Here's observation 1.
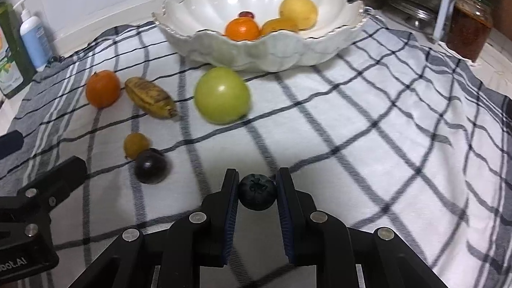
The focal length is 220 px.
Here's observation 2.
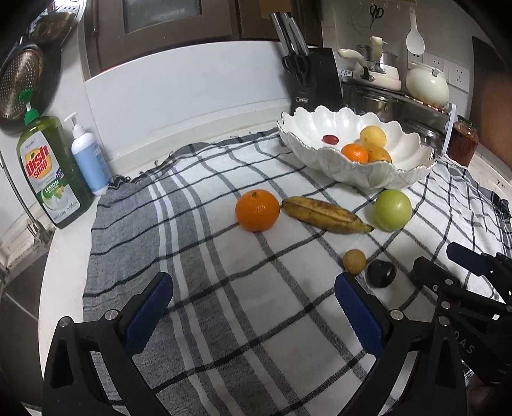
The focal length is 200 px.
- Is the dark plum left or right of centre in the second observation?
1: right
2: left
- 1
